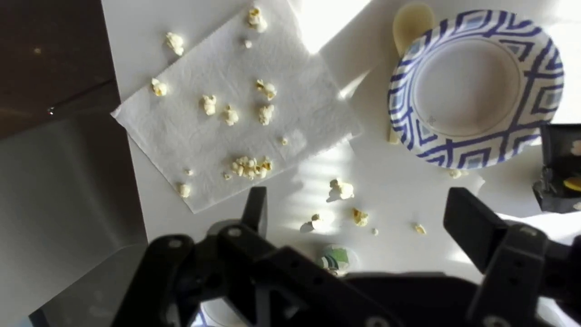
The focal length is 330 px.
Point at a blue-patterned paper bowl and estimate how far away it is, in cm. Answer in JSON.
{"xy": [544, 81], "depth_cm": 30.3}
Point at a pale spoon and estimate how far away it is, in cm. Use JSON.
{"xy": [411, 27], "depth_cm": 32.1}
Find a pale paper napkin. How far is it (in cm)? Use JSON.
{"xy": [308, 108], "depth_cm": 38.9}
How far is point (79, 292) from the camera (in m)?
2.23
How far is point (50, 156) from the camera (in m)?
0.88
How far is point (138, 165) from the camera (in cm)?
49.2
